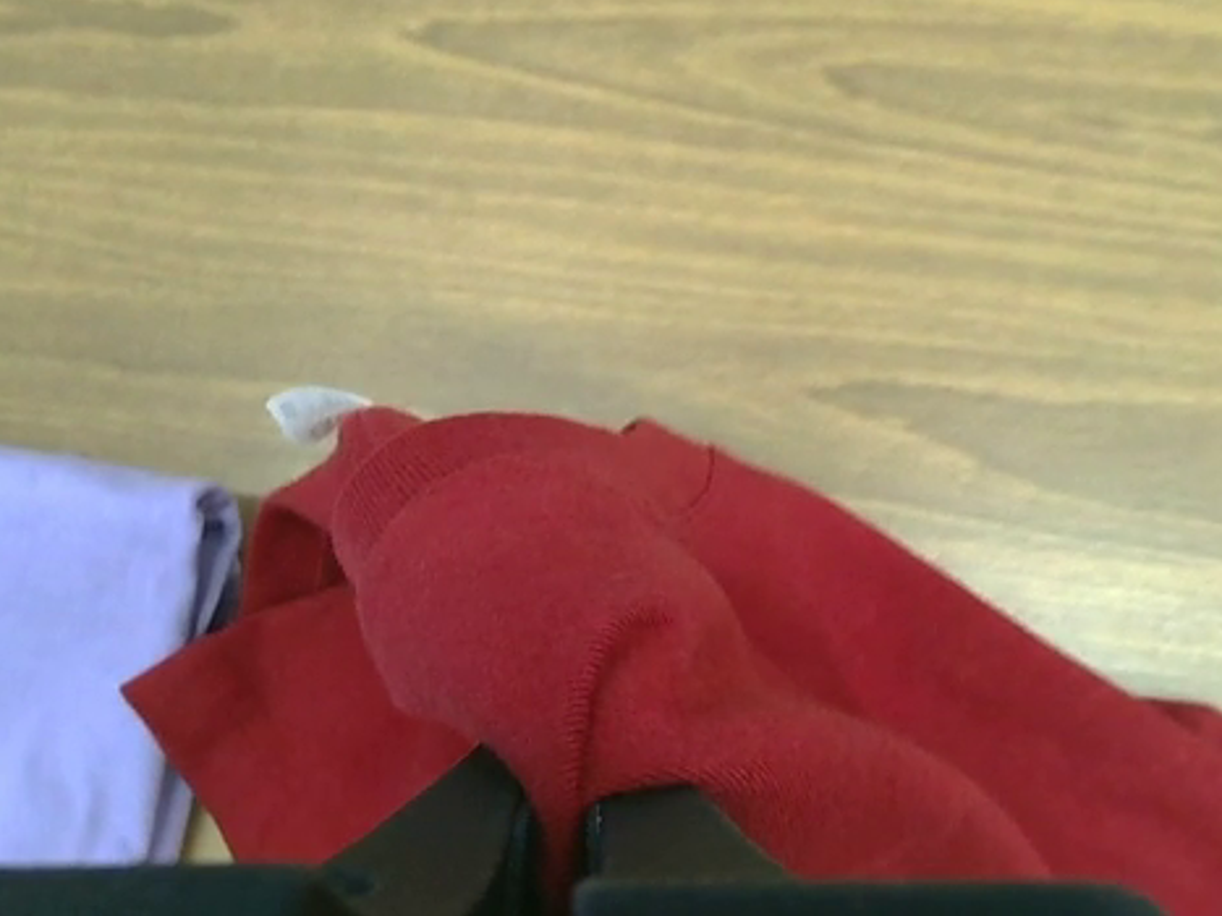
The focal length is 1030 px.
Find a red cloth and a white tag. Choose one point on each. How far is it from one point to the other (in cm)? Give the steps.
Red cloth: pixel (629, 608), depth ≈ 12.4 cm
White tag: pixel (304, 412), depth ≈ 29.0 cm
Offset in the image plane ≈ 10.3 cm
Depth offset = 29.0 - 12.4 = 16.6 cm
Total distance = sqrt(offset in the image plane^2 + depth offset^2) = sqrt(10.3^2 + 16.6^2) = 19.5 cm
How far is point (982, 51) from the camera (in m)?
0.296
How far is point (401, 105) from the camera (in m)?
0.294
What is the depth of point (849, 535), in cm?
28.2
